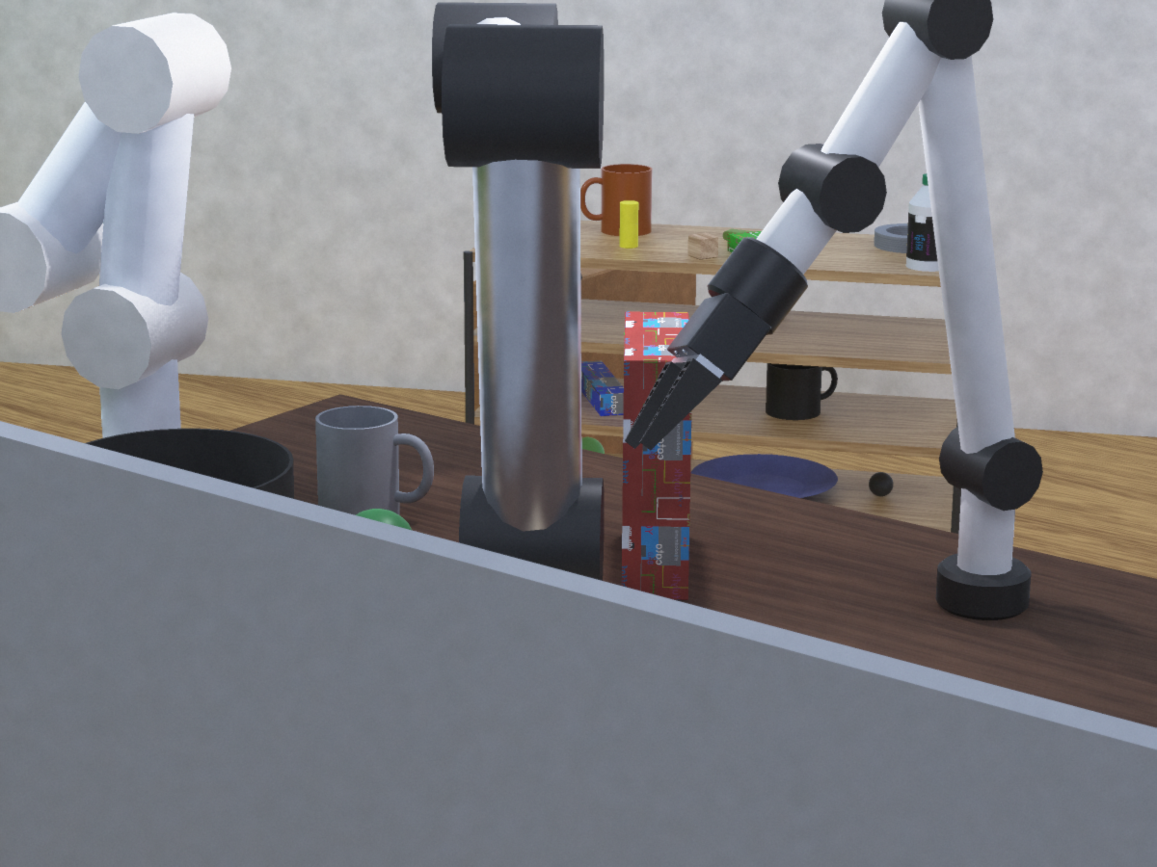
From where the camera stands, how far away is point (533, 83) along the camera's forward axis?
1.525 meters

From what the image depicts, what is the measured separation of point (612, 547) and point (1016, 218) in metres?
2.977

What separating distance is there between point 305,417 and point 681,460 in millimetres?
657

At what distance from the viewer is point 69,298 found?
533.1 centimetres

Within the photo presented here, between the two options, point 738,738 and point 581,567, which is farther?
point 581,567

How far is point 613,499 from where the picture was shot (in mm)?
2146

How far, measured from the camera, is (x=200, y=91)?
6.565ft

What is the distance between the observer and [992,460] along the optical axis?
181.2 cm

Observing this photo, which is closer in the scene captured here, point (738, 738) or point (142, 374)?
point (738, 738)

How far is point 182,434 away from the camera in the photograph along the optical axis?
1959mm

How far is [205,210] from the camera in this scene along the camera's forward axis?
5193mm

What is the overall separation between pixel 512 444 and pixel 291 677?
1.565 feet

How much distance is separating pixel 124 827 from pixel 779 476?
2.432 meters

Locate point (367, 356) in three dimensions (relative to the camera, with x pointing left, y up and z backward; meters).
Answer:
(0.485, 0.177, -5.212)

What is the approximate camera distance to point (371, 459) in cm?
204.5

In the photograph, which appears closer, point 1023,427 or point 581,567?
point 581,567

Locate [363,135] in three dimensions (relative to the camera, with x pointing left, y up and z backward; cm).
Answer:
(48.0, 66.7, -505.9)
